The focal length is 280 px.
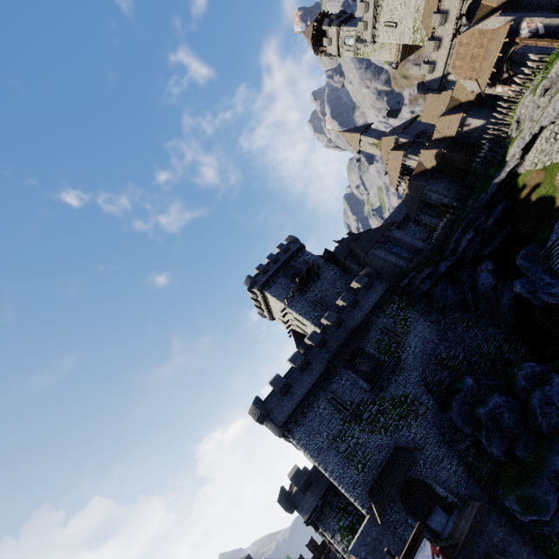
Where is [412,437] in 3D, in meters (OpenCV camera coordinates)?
(11.56, 13.68, 24.25)

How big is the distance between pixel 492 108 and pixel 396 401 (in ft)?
119

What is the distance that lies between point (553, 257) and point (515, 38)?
2213 centimetres

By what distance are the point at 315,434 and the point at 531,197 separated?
1167 inches

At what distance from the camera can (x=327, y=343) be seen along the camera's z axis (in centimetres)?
2973

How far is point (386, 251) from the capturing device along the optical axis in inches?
1401

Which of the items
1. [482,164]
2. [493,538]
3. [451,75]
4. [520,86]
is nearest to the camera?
[493,538]

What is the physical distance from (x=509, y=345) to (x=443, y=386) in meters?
7.43

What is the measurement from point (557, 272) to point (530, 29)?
75.4ft

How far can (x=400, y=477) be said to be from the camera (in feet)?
72.9

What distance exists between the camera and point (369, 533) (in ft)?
69.6

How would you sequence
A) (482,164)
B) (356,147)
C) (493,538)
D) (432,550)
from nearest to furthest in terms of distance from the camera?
(432,550) → (493,538) → (482,164) → (356,147)

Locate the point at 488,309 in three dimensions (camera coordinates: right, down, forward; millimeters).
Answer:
(21190, 3052, 28312)

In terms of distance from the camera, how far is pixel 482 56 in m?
29.2

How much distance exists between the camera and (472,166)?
33.8 meters

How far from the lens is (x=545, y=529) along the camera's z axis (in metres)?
18.5

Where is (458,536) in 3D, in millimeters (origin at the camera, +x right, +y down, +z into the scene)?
(12192, 17472, 18984)

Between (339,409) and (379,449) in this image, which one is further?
(339,409)

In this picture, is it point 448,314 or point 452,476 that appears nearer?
point 452,476

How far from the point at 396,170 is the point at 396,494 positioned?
4258cm

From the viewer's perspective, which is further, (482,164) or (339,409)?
(482,164)

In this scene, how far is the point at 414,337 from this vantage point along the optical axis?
29.0 meters

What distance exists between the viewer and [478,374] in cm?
2472
